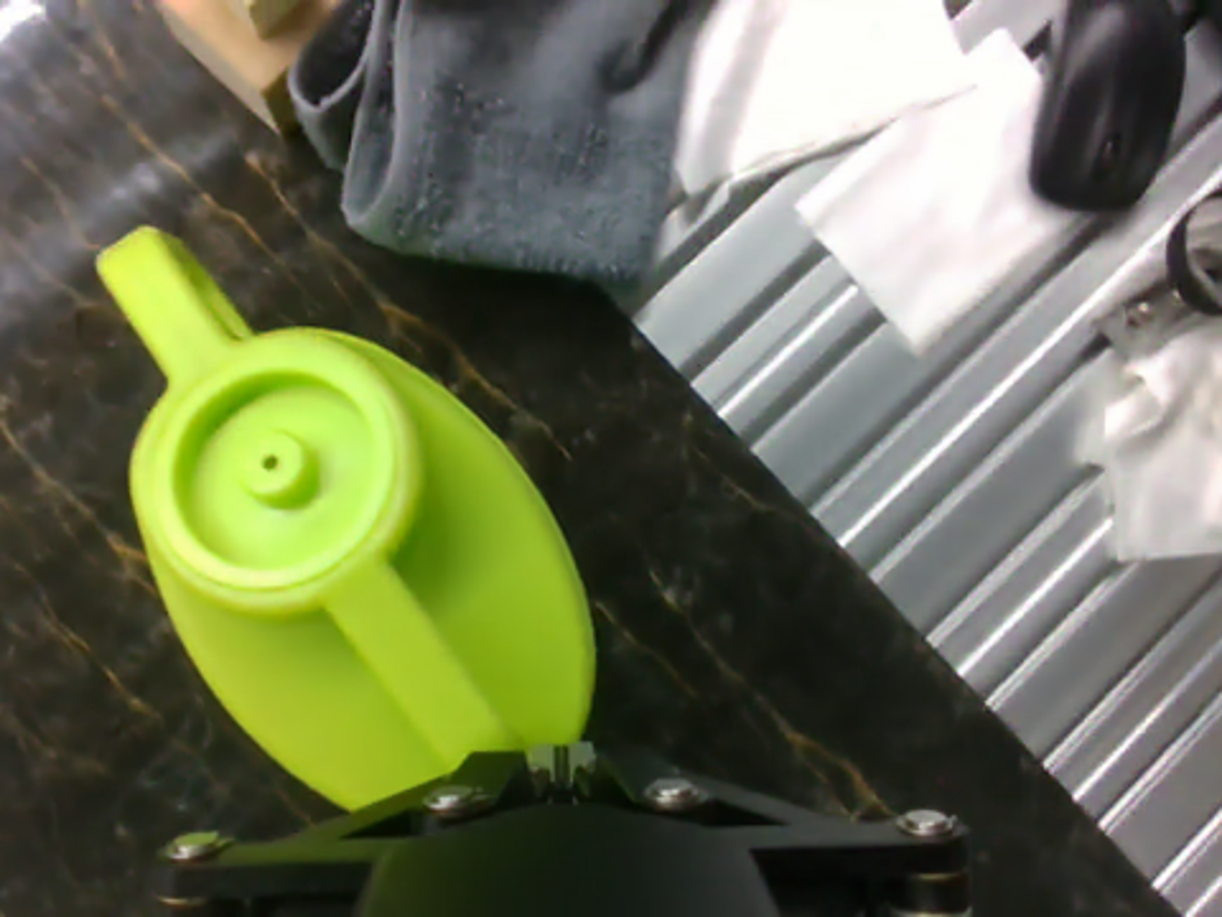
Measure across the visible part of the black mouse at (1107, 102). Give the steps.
Real size ≈ 5.7 cm
Endpoints: (1045, 90), (1175, 115)
Size in the image = √((1175 − 1045)² + (115 − 90)²) = 132 px
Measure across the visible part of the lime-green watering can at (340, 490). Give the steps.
Real size ≈ 10.7 cm
Endpoints: (145, 550), (498, 442)
Size in the image = √((498 − 145)² + (550 − 442)²) = 369 px
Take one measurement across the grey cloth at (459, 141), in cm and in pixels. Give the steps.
Real size ≈ 14.9 cm
Endpoints: (311, 141), (673, 141)
Size in the image = 673 − 311 = 362 px
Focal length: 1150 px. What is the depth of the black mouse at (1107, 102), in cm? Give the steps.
Distance = focal length × real size / size in the image = 1150 × 5.7 / 132 = 49.7 cm
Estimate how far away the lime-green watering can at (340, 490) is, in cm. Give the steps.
Distance = focal length × real size / size in the image = 1150 × 10.7 / 369 = 33.3 cm
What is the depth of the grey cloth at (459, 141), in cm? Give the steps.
Distance = focal length × real size / size in the image = 1150 × 14.9 / 362 = 47.3 cm
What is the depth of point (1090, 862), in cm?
52.4
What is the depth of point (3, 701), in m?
0.463
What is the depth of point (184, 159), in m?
0.477
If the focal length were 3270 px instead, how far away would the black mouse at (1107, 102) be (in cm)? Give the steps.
Distance = focal length × real size / size in the image = 3270 × 5.7 / 132 = 141.2 cm
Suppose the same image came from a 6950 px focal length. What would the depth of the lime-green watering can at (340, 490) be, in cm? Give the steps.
Distance = focal length × real size / size in the image = 6950 × 10.7 / 369 = 201.5 cm
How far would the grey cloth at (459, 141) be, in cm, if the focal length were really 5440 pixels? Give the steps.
Distance = focal length × real size / size in the image = 5440 × 14.9 / 362 = 223.9 cm
